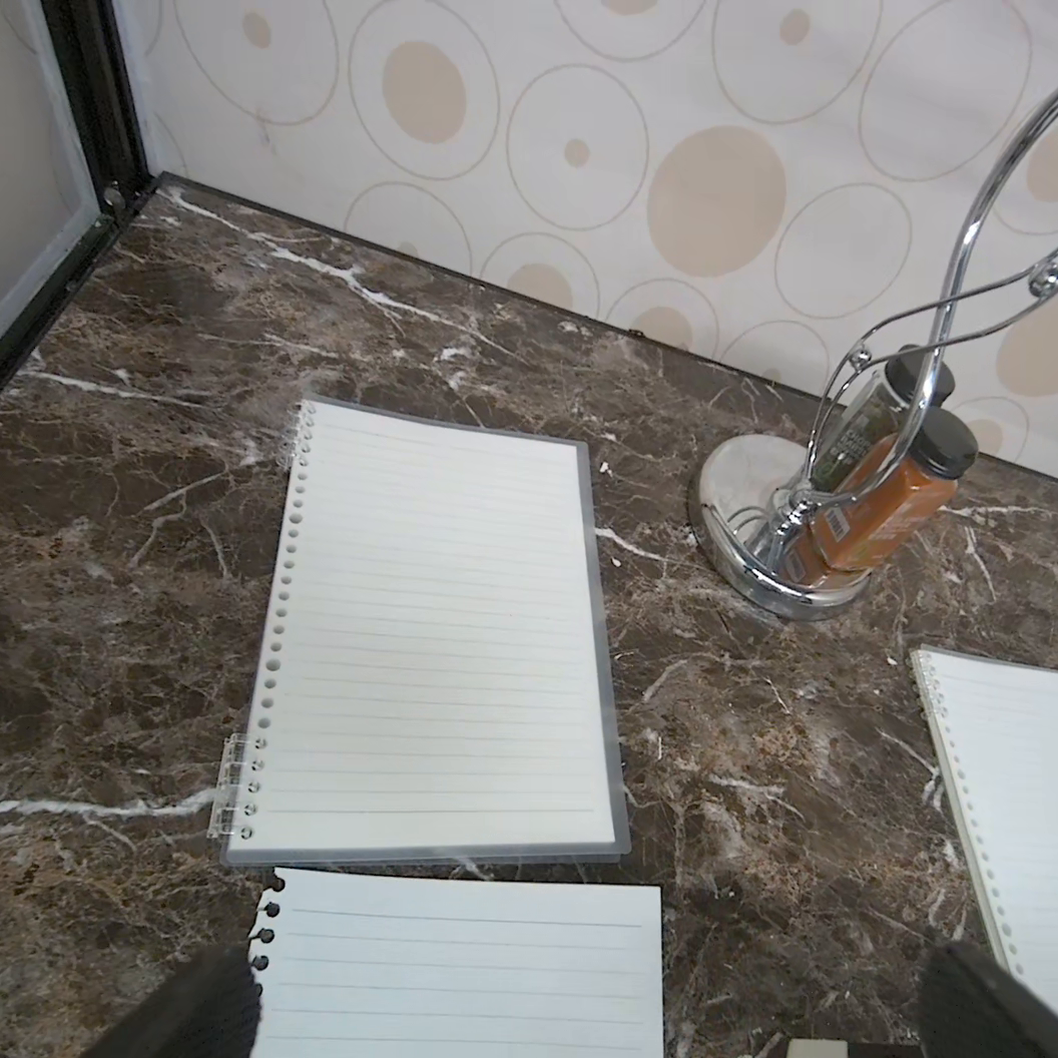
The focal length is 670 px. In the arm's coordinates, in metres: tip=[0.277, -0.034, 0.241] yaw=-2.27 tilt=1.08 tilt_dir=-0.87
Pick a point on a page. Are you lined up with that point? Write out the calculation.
Page: pixel (456, 1054)
Where the gripper would land if it went straight down: (422, 1048)
Gap right in the image ≈ 0.014 m
Gap up in the image ≈ -0.003 m
Image right, in the arm's axes = (cos(yaw), sin(yaw)) = (cos(-2.27), sin(-2.27)) = (-0.644, -0.765)
Image up, in the arm's axes = (-sin(yaw), cos(yaw)) = (0.765, -0.644)
Move = gap right × image right + gap up × image up = 0.014 × (-0.644, -0.765) + (-0.003) × (0.765, -0.644) = (-0.011, -0.009) m
Goal = tip + move = (0.277, -0.034) + (-0.011, -0.009) = (0.266, -0.043) m
Length of the move = √((-0.011)² + (-0.009)²) = 0.014 m
Lined up (within 0.02 m)? 0.014 < 0.02, so yes
